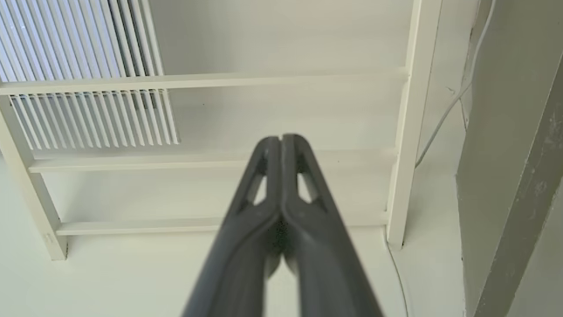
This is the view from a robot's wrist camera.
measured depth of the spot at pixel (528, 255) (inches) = 35.0
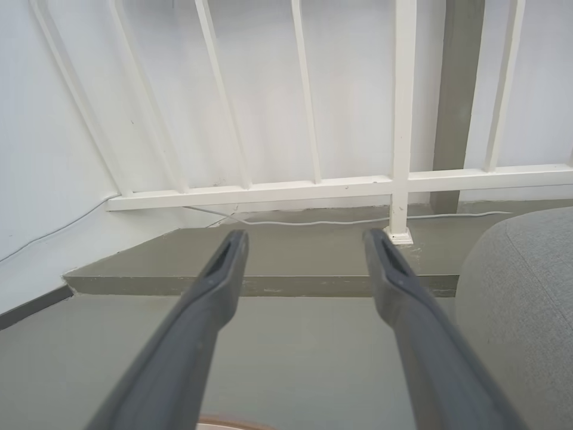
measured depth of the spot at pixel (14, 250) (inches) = 31.8
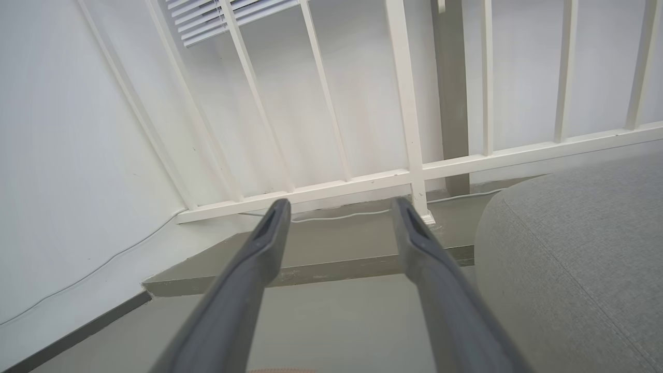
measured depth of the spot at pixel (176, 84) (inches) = 32.4
